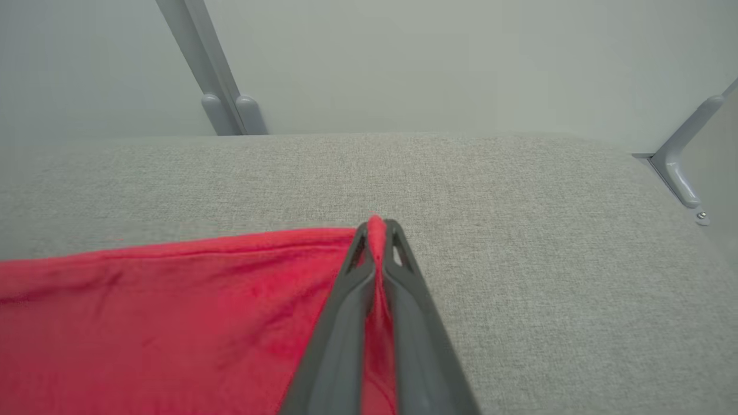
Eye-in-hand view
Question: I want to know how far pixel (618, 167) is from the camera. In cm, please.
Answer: Approximately 26.7 centimeters.

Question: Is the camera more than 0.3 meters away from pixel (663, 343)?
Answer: No.

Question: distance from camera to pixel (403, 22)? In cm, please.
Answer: Approximately 44.5 centimeters.

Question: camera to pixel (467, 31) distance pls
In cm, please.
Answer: Approximately 45.8 centimeters.

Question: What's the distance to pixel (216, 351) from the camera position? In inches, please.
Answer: Approximately 5.6 inches.

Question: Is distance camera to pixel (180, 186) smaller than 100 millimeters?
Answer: No.

